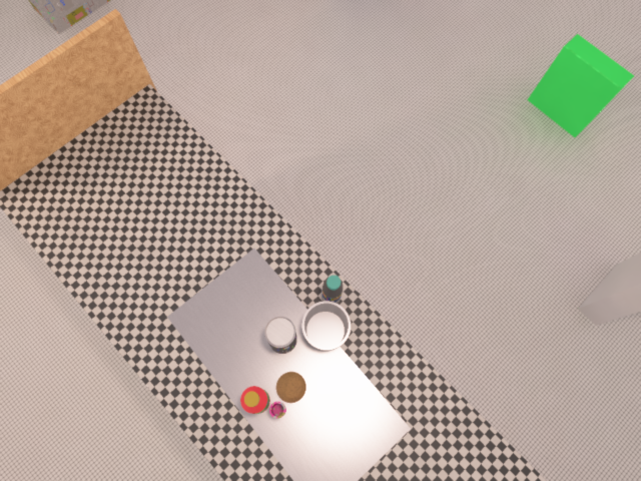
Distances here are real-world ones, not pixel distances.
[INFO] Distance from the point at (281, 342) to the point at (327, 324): 17 centimetres
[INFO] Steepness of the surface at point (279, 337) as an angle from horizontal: 0 degrees
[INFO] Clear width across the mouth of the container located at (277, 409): 3 centimetres
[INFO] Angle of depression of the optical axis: 71 degrees
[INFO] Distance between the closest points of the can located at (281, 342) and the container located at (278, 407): 11 centimetres
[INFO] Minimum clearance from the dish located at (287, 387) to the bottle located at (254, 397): 2 centimetres
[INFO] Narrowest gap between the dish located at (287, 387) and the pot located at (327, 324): 7 centimetres
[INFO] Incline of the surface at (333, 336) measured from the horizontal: 0 degrees
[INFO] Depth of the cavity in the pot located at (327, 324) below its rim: 7 centimetres
